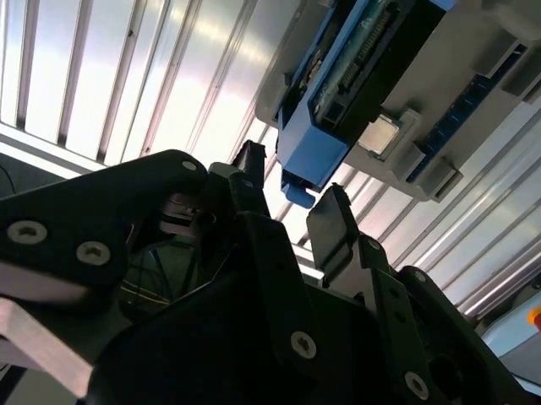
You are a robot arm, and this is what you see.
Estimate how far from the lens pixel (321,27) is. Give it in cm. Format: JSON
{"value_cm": 25.8}

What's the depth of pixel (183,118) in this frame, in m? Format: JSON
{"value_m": 0.323}

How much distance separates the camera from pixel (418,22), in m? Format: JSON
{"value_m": 0.135}

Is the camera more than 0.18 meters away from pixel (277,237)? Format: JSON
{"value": false}

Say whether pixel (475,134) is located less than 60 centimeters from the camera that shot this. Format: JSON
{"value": true}

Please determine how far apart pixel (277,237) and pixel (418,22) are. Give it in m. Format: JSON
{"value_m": 0.111}

